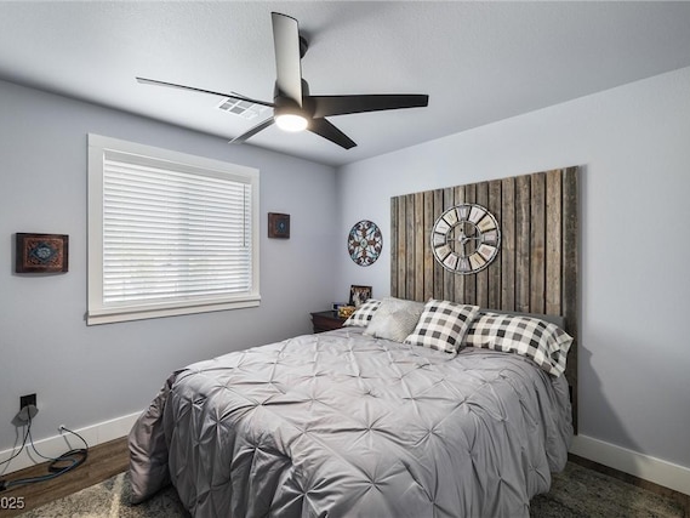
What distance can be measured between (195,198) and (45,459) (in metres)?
2.19

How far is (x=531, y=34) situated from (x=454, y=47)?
1.25 ft

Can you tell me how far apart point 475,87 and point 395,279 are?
6.23ft

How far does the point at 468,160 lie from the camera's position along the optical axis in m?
3.05

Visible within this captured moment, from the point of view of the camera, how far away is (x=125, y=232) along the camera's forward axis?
2.70m

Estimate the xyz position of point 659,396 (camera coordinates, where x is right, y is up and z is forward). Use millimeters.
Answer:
(1975, -861, 2139)

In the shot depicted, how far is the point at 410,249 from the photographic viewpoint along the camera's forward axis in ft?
11.3

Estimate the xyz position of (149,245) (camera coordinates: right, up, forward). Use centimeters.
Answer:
(-163, 11, 283)

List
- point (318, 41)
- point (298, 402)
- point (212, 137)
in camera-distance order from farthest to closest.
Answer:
1. point (212, 137)
2. point (318, 41)
3. point (298, 402)

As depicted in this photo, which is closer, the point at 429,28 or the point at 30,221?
the point at 429,28

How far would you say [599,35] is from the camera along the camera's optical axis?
1.76 metres

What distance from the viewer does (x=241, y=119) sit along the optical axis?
108 inches

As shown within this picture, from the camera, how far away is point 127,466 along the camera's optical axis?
2.29 meters

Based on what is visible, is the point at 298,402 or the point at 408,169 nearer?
the point at 298,402

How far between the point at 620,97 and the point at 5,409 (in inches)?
179

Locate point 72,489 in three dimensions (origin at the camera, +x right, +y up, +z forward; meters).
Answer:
(-1.64, -1.39, 2.04)

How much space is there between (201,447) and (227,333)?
1.79 meters

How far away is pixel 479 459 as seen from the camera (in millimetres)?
1337

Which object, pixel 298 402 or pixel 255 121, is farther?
pixel 255 121

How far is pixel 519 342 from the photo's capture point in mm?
2215

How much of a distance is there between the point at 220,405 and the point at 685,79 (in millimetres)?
3206

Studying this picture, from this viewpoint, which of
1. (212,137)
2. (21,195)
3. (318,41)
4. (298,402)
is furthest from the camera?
(212,137)

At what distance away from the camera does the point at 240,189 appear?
343cm
